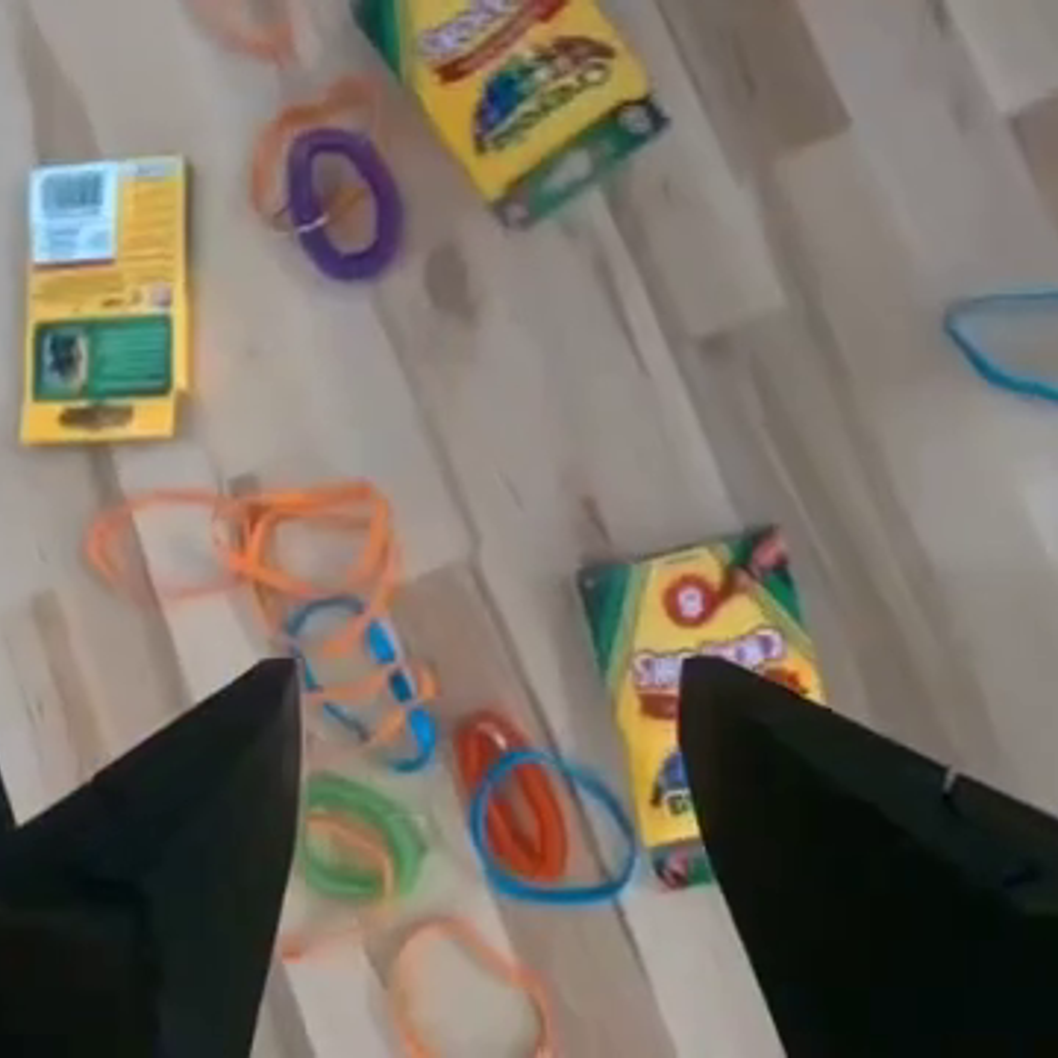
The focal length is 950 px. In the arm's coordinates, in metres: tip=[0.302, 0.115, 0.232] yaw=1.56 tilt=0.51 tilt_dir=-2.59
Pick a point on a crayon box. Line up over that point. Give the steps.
Crayon box: at (683, 603)
Spot straight below the gripper: (639, 617)
Gap right in the picture: about 0.015 m
Gap up in the picture: about 0.005 m
Picture right, in the arm's axes = (cos(yaw), sin(yaw)) = (cos(1.56), sin(1.56)) = (0.011, 1.000)
Picture up, in the arm's axes = (-sin(yaw), cos(yaw)) = (-1.000, 0.011)
Move = gap right * picture right + gap up * picture up = 0.015 * (0.011, 1.000) + 0.005 * (-1.000, 0.011) = (-0.005, 0.015) m
New position = tip + move = (0.302, 0.115) + (-0.005, 0.015) = (0.297, 0.130) m
Distance to move = sqrt((-0.005)^2 + 0.015^2) = 0.016 m
Lined up before moving (within 0.02 m)? 0.016 < 0.02, so yes
